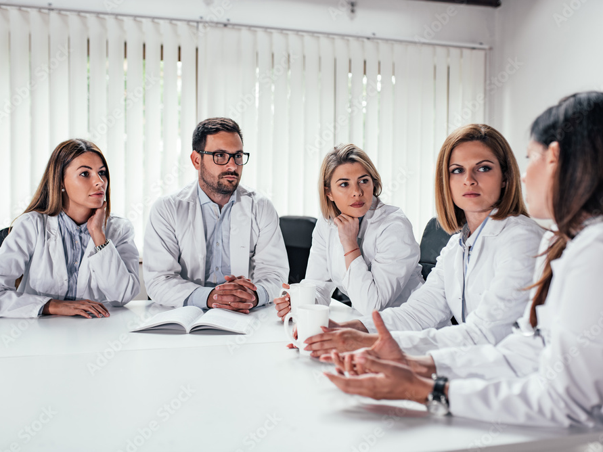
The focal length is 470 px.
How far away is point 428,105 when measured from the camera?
4.01 meters

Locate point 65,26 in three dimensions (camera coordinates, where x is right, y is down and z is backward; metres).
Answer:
(-1.67, -1.41, -3.32)

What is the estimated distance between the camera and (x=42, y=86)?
331 cm

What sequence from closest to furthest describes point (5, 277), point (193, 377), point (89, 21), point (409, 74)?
point (193, 377)
point (5, 277)
point (89, 21)
point (409, 74)

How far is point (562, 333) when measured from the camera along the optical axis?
837mm

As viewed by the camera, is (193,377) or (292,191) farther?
(292,191)

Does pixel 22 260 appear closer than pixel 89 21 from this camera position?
Yes

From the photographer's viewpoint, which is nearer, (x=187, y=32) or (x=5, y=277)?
(x=5, y=277)

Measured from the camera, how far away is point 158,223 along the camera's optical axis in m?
2.15

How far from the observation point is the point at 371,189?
6.87 feet

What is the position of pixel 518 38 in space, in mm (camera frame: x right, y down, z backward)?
(1775, -1529, -3870)

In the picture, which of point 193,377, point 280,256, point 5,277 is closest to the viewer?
point 193,377

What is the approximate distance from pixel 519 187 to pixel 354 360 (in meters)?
0.90

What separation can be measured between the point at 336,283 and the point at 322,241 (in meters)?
0.21

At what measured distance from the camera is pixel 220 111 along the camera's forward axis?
11.7 ft

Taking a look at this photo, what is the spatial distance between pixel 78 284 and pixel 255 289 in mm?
741

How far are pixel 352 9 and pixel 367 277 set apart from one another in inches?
107

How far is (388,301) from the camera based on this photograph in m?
1.91

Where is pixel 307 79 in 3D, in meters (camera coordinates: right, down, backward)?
(0.05, -1.17, -3.76)

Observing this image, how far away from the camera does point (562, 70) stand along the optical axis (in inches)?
135

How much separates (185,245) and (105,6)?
2.22 m

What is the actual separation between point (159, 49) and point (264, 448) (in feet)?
10.9

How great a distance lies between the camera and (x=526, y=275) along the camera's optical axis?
1.36 meters
